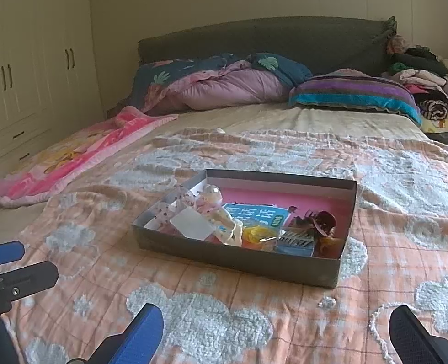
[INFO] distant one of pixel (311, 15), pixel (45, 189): Pixel (311, 15)
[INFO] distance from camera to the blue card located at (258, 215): 44 centimeters
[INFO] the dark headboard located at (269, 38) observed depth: 200 centimeters
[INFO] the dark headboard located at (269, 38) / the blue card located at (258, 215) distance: 199 centimeters
